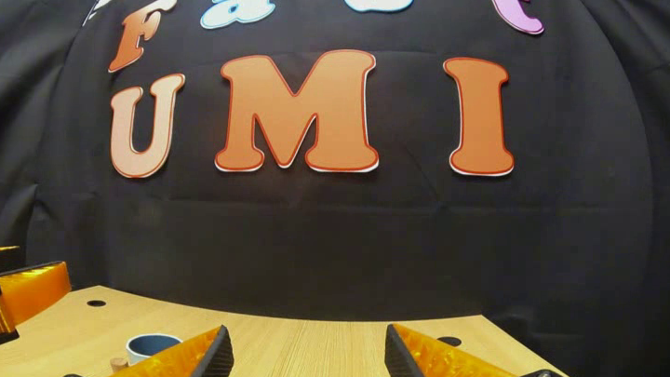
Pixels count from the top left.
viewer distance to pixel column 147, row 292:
0.661 m
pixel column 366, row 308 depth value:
0.597 m
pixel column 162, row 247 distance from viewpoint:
0.661 m
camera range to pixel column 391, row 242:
0.597 m
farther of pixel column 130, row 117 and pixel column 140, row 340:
pixel column 130, row 117
